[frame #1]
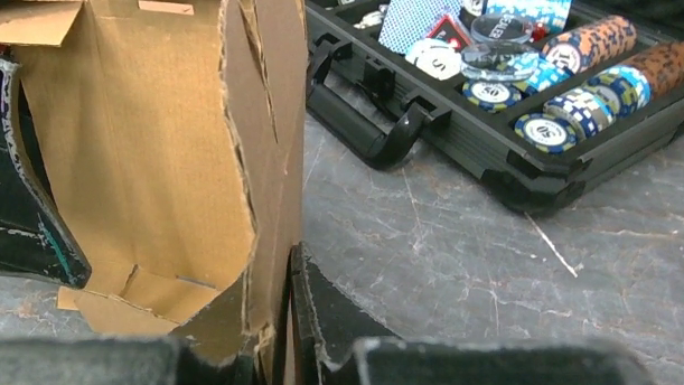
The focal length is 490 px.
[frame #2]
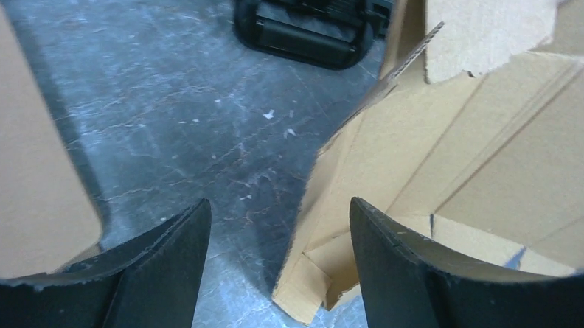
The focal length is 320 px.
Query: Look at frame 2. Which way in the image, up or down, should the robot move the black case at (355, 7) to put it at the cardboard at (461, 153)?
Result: down
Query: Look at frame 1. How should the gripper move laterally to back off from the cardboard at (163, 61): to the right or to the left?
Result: right
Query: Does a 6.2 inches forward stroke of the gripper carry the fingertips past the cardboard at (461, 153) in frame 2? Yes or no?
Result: yes
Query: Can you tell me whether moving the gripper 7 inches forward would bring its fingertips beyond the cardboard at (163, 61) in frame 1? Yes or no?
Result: yes
